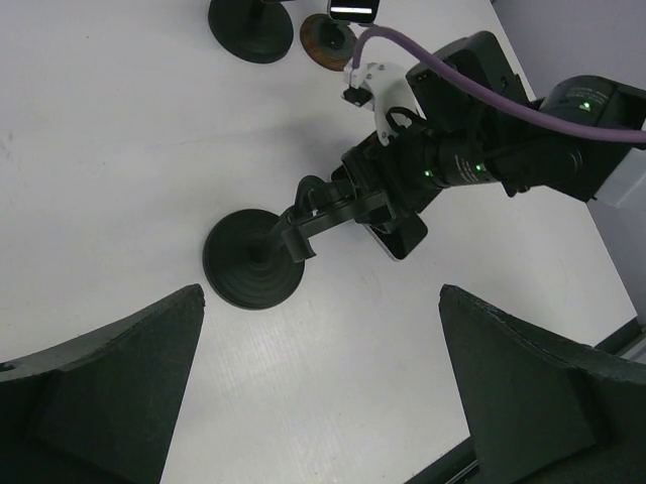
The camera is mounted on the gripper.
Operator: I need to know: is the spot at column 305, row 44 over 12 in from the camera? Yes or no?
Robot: yes
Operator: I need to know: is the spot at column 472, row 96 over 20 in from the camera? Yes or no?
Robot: no
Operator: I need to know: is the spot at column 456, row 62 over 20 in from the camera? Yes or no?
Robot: no
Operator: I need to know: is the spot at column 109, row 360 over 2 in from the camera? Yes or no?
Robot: yes
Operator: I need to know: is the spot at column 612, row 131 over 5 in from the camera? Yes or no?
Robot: yes
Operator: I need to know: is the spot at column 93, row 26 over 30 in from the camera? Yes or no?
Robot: no
